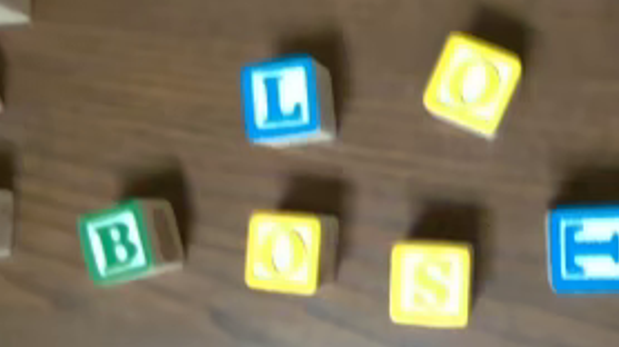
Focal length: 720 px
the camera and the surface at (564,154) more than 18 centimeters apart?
Yes.
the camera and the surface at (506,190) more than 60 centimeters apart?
No.
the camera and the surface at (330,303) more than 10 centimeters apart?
Yes.
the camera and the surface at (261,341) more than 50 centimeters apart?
No.
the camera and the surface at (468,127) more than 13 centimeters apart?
Yes.
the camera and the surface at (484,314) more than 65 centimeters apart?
No.
